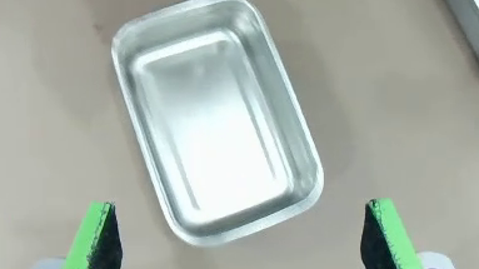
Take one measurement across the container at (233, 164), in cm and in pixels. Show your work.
Physical size ≈ 20.2 cm
Opposite edges: (175, 5), (258, 231)
Size in the image = √((258 − 175)² + (231 − 5)²) = 241 px
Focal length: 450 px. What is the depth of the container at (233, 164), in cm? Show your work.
Depth = focal length × physical size ÷ size in the image = 450 × 20.2 ÷ 241 = 37.7 cm
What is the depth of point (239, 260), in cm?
36.9
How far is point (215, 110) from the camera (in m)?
0.40
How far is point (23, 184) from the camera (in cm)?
36.3
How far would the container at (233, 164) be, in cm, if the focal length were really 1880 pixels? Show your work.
Depth = focal length × physical size ÷ size in the image = 1880 × 20.2 ÷ 241 = 157.6 cm
